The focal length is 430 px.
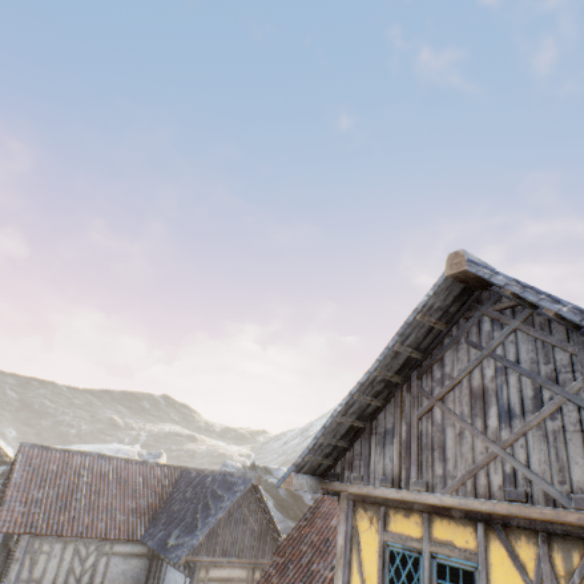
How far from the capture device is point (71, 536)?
54.7ft

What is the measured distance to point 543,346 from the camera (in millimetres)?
5030

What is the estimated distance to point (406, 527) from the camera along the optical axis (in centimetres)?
597

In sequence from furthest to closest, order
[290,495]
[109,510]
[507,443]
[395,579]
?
[290,495] > [109,510] > [395,579] > [507,443]

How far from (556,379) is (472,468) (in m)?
1.44

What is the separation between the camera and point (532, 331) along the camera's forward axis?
5149 millimetres

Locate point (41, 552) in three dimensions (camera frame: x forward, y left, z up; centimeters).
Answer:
(1613, 949, -995)

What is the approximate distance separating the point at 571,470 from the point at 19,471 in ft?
67.0

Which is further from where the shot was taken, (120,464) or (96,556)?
(120,464)

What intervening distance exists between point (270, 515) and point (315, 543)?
490 centimetres

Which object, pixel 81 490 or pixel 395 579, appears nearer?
pixel 395 579

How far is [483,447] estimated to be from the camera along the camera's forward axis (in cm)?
520

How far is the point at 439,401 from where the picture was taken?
591 centimetres

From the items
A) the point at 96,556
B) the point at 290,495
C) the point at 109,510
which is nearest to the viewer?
the point at 96,556

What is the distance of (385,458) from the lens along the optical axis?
6.34 m

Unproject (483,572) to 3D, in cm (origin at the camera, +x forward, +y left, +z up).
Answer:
(494, -219, -323)

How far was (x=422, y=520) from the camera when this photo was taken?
5.81m

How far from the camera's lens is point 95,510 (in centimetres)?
1808

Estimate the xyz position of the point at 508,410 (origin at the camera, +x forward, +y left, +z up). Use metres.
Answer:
(5.11, -2.57, -1.42)

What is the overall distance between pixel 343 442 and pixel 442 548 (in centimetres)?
200

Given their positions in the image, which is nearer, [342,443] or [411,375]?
[411,375]

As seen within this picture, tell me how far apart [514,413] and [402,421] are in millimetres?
1677

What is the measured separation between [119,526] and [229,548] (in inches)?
209
